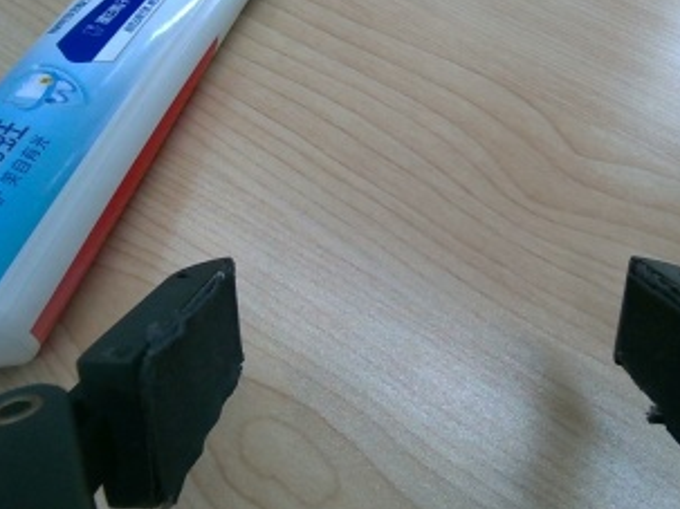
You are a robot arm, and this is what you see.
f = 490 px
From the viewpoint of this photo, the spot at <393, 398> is 114 mm away.
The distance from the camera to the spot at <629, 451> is 104 mm.
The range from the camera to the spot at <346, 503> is 104 mm.
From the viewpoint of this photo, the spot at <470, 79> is 166 mm away.
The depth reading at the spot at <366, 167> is 149 mm.
